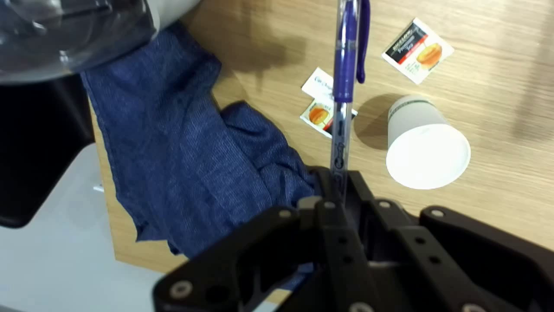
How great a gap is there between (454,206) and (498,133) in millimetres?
149

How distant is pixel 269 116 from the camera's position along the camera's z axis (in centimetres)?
48.2

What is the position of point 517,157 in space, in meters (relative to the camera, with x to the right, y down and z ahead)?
(0.345, 0.001, 0.460)

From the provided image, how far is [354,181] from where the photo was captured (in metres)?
0.153

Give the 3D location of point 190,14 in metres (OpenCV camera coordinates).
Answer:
(-0.116, -0.184, 0.411)

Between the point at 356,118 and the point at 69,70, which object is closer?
the point at 69,70

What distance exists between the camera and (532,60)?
14.94 inches

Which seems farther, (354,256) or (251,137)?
(251,137)

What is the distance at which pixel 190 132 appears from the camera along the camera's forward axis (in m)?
0.478

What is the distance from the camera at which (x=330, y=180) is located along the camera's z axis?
15.4cm

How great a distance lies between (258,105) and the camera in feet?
1.556

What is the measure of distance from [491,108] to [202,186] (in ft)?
1.381

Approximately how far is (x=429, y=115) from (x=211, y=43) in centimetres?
29.0

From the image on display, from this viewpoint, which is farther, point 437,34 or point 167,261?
point 167,261

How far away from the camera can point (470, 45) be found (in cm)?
37.9

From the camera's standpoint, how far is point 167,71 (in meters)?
0.447

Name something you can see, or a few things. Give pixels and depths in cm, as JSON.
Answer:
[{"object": "popper", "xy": [87, 43], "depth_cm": 21.0}, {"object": "pen", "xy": [344, 87], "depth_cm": 14.3}, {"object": "upright cup", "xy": [426, 156], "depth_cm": 35.8}, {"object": "heaped cloth", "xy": [181, 138], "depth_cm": 49.0}]

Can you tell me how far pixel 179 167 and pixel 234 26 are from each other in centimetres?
23.3
